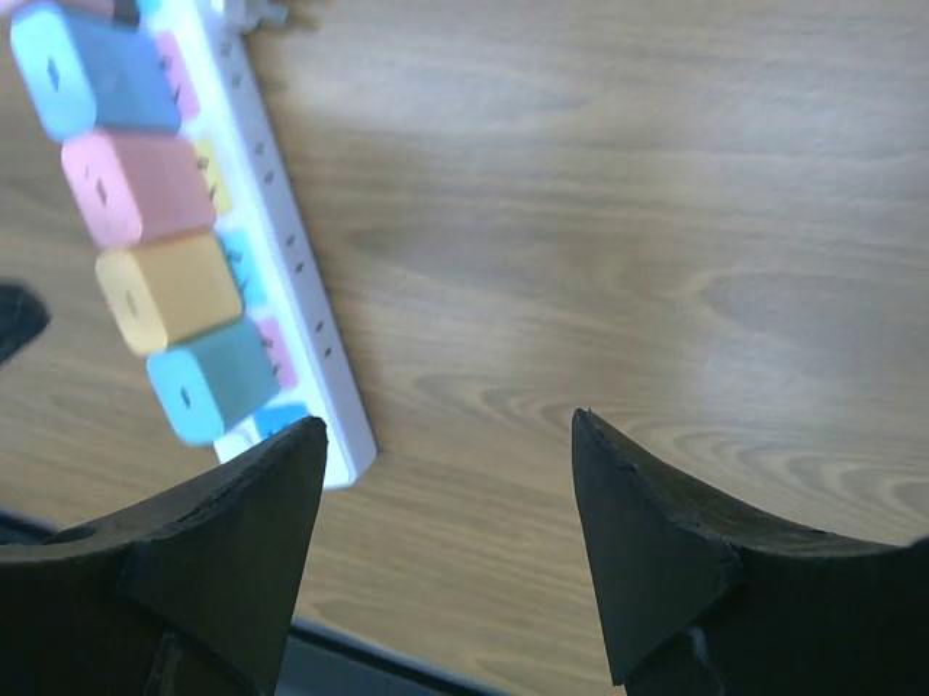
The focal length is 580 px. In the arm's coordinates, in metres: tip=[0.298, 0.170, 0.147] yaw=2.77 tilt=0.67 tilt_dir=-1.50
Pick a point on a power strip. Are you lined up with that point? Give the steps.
Power strip: pixel (205, 58)
Where the gripper would land if it went straight down: (540, 325)
Error right in the image ≈ -0.132 m
Error up in the image ≈ 0.113 m
Image right, in the arm's axes = (cos(yaw), sin(yaw)) = (cos(2.77), sin(2.77)) = (-0.932, 0.363)
Image up, in the arm's axes = (-sin(yaw), cos(yaw)) = (-0.363, -0.932)
Move = error right × image right + error up × image up = -0.132 × (-0.932, 0.363) + 0.113 × (-0.363, -0.932) = (0.082, -0.153) m
Goal = tip + move = (0.298, 0.170) + (0.082, -0.153) = (0.380, 0.017) m
Length of the move = √(0.082² + (-0.153)²) = 0.174 m
Lined up (within 0.02 m)? 0.174 ≥ 0.02, so no
